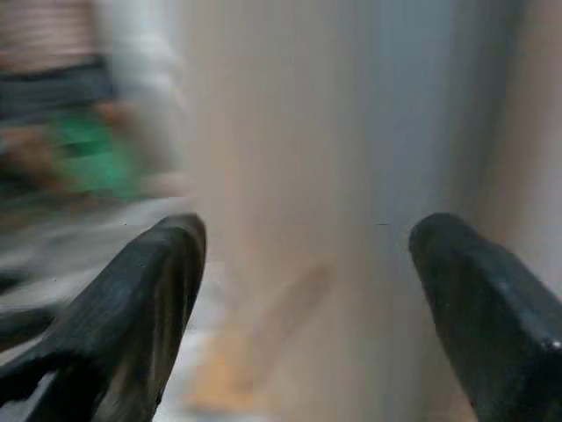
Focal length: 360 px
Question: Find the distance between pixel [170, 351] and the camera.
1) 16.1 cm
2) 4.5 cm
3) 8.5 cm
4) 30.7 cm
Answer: 3

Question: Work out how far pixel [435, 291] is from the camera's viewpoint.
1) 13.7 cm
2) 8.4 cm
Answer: 2

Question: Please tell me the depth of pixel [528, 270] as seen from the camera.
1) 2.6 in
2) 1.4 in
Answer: 1

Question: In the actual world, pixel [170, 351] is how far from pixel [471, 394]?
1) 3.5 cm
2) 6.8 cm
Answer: 2

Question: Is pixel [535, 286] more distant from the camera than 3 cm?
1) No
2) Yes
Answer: 2

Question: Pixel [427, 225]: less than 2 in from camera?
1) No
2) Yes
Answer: 1

